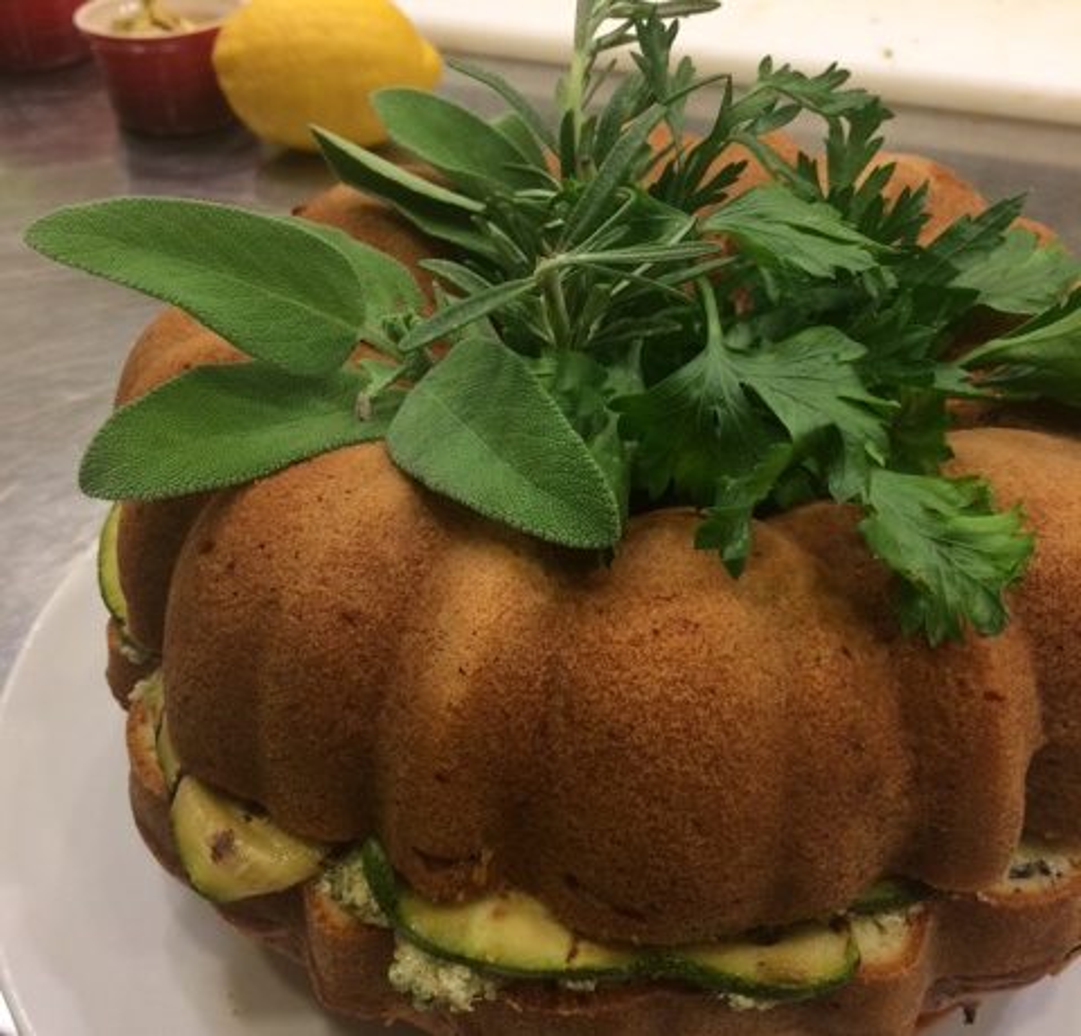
Operator: Could you estimate how far the sage leaf at (221,271) is from the camera?
Robot: 16.8 inches
Operator: what depth is the surface at (143,244) at
Robot: 16.7 inches
Operator: Camera-to-surface at (494,890) range?
Robot: 16.8 inches
Operator: How far is the surface at (998,757) from where the picture was taken?
Robot: 16.4 inches
Operator: i need the depth for the surface at (302,697)
Robot: 16.7 inches
